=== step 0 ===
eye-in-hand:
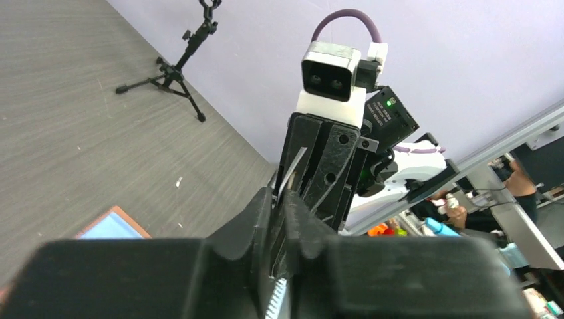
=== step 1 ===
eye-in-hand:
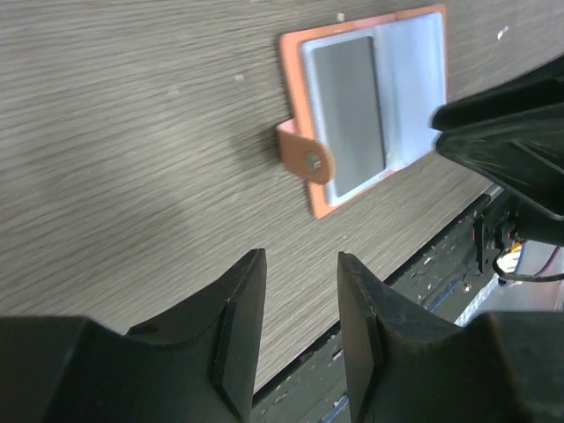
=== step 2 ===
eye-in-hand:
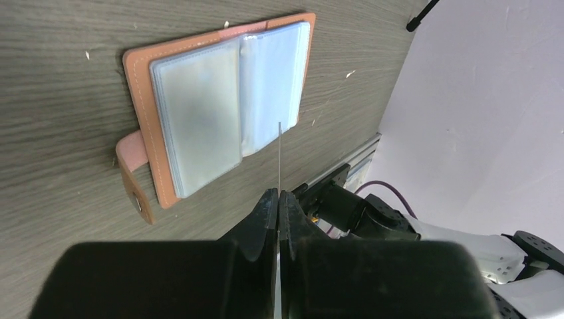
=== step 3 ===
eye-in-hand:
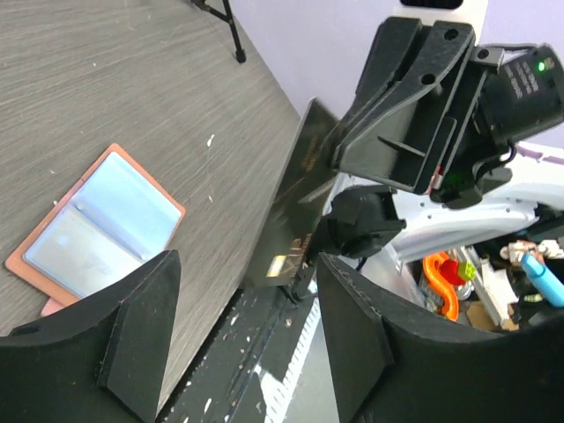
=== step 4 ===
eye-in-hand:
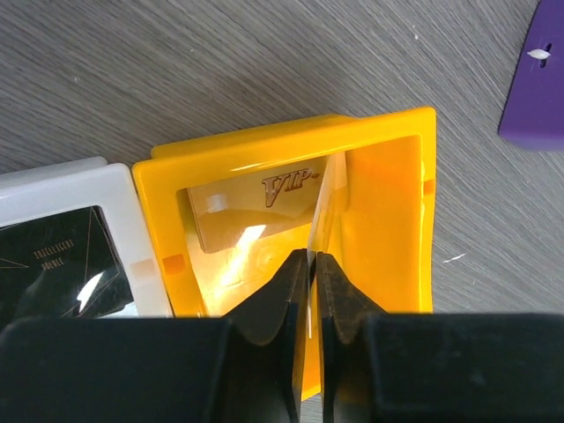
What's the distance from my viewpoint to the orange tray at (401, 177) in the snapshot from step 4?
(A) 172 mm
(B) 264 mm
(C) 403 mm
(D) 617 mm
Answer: (A)
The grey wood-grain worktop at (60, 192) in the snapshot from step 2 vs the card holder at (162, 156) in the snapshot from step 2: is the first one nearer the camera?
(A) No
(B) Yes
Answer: (B)
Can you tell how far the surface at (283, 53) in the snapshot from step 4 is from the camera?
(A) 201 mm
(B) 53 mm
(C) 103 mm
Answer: (A)
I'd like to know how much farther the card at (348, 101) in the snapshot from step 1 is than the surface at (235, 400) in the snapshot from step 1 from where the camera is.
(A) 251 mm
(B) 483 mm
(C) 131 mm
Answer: (C)
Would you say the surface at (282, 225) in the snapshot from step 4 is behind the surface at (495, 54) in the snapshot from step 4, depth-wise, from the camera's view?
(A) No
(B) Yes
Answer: (A)
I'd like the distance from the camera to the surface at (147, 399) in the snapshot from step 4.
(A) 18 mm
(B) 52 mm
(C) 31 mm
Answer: (C)
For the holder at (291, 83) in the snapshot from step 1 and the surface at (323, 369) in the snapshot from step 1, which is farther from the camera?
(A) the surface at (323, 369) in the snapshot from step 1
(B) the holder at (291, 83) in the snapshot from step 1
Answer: (A)
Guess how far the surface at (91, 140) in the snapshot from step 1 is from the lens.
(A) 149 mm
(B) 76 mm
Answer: (A)
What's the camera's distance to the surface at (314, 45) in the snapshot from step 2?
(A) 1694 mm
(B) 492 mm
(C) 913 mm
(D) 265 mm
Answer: (D)
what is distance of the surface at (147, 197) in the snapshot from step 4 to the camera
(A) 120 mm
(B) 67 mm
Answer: (A)
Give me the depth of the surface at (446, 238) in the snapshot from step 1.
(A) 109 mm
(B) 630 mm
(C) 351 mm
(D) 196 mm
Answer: (C)
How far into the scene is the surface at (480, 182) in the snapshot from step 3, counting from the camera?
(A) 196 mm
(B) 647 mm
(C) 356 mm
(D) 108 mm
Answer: (C)
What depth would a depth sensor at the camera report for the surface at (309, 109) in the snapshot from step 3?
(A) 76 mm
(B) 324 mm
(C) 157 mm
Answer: (C)
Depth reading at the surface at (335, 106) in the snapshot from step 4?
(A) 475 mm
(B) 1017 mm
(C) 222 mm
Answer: (C)
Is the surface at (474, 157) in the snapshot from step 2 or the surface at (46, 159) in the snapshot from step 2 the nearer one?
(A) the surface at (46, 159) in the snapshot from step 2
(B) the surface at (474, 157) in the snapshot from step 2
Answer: (A)
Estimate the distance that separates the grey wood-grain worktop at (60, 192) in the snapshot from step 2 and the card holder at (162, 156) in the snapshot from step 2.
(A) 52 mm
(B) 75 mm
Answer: (A)
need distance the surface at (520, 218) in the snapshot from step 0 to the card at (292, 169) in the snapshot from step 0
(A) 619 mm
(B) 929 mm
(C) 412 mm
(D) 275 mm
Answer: (B)
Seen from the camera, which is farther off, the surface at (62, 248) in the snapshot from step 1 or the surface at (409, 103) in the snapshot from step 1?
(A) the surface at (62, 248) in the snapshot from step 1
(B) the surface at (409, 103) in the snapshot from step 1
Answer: (B)
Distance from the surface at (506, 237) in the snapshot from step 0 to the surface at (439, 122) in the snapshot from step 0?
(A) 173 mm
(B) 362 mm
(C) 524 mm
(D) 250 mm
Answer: (C)
